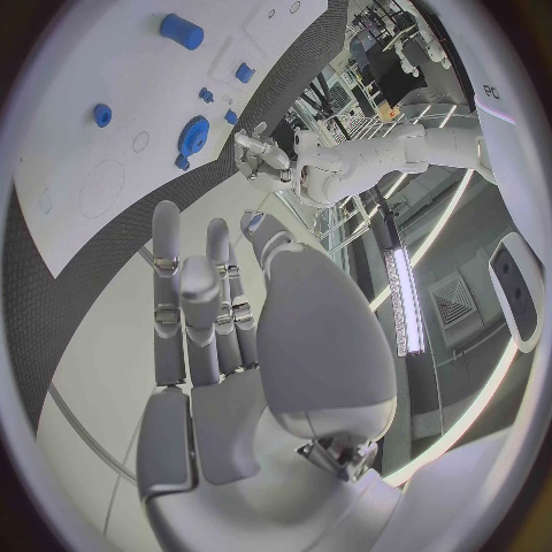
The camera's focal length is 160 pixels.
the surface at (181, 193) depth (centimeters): 33.7
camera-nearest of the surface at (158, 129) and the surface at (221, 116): surface at (158, 129)
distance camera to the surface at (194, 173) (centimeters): 32.7
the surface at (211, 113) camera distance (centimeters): 20.1
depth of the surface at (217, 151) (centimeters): 34.1
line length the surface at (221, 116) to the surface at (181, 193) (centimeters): 18.6
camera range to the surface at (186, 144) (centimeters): 19.3
